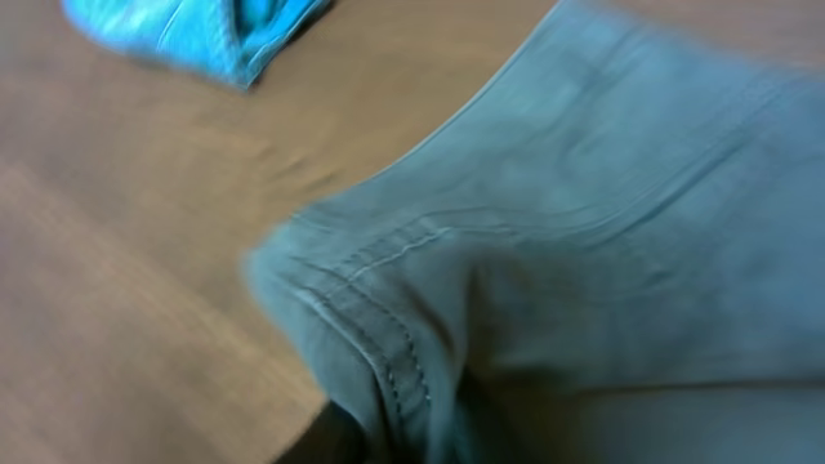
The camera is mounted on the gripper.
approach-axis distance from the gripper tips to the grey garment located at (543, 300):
98 millimetres
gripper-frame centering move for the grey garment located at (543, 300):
Right by 64 millimetres, then down by 43 millimetres
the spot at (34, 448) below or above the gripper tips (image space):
Below
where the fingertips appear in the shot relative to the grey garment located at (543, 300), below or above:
Below
